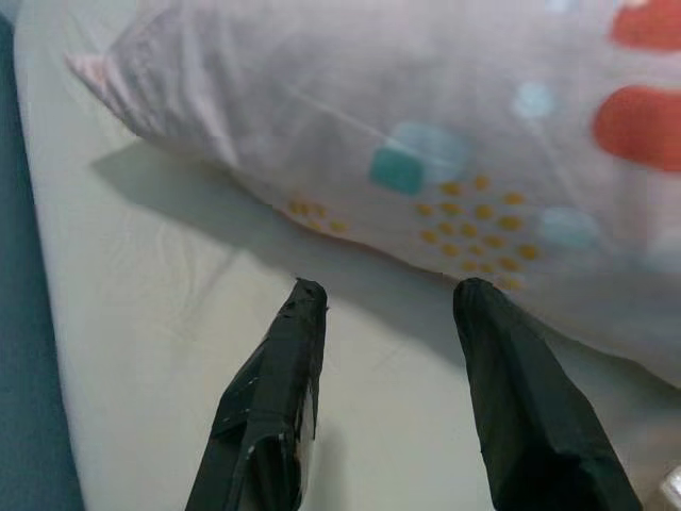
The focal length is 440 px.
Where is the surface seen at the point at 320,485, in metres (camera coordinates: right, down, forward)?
(-0.012, 0.111, 0.207)

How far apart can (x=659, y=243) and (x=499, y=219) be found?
51mm

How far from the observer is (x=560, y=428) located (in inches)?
2.48

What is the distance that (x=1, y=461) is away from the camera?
0.24 m

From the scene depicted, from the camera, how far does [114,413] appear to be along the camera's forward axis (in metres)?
0.24

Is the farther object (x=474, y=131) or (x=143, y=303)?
(x=143, y=303)

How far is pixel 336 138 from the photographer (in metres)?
0.19

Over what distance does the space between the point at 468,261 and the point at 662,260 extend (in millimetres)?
72

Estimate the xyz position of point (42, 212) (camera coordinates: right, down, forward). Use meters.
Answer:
(-0.242, -0.033, 0.342)

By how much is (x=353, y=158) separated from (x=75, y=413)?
218mm

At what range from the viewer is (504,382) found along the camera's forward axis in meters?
0.07

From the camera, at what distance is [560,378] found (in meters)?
0.07

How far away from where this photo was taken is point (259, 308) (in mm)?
265

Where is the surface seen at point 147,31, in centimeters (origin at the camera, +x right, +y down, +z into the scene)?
(-11.2, -12.5, 24.3)

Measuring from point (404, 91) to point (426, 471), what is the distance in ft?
0.55

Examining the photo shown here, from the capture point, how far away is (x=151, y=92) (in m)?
0.25

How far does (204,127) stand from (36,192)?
215 mm

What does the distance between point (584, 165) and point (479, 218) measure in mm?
43

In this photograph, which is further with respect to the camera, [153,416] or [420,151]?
[153,416]

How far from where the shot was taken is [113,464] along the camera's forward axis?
231 mm

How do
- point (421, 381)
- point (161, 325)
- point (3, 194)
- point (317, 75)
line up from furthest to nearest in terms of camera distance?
point (3, 194)
point (161, 325)
point (421, 381)
point (317, 75)

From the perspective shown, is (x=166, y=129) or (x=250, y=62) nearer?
(x=250, y=62)

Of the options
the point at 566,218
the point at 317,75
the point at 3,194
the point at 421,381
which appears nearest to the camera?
the point at 566,218
